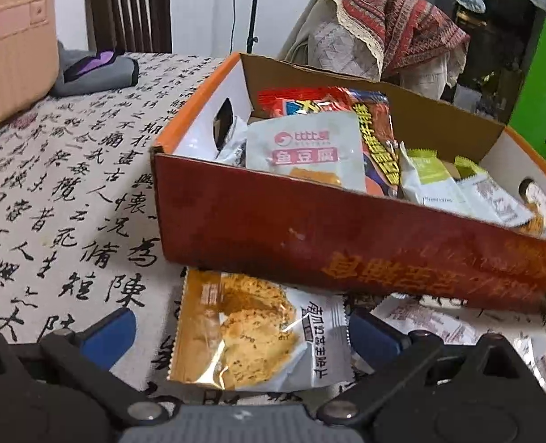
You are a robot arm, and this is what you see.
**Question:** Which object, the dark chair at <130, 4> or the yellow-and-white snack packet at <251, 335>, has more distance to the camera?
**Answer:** Between the dark chair at <130, 4> and the yellow-and-white snack packet at <251, 335>, the greater distance from the camera belongs to the dark chair.

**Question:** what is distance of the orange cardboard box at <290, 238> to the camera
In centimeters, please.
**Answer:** In camera coordinates, the orange cardboard box at <290, 238> has a depth of 16.0 cm.

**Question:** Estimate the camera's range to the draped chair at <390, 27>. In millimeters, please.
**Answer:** The z-distance from the camera to the draped chair at <390, 27> is 880 mm.

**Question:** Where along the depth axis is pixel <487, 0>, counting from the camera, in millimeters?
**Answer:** Looking through the camera, pixel <487, 0> is about 1918 mm away.

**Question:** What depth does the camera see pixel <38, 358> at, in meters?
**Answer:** Seen from the camera, pixel <38, 358> lies at a depth of 0.071 m.

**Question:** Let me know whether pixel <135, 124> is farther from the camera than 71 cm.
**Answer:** no

